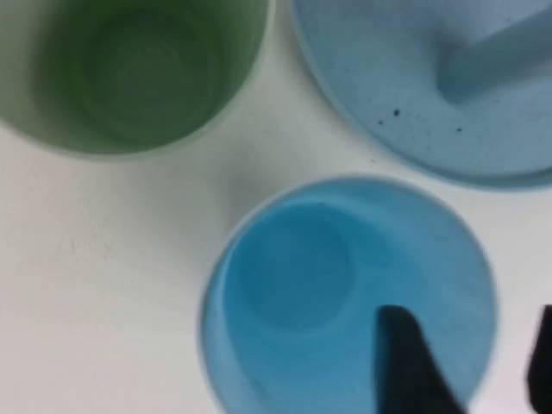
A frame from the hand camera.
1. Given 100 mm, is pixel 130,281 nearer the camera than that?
No.
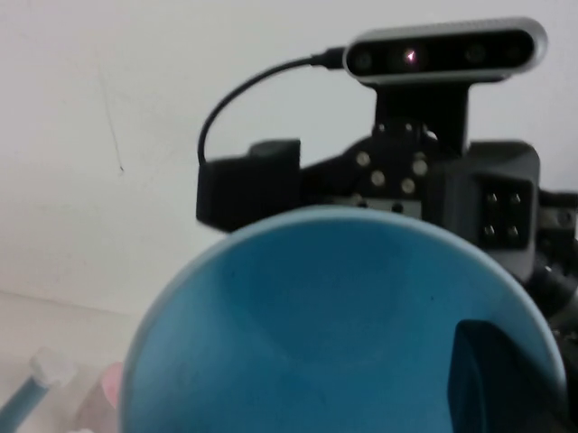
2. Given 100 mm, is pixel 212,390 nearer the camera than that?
No.
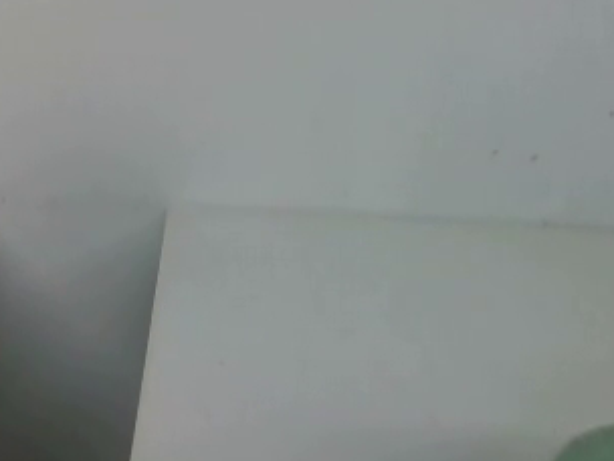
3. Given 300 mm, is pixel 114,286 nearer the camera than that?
No.
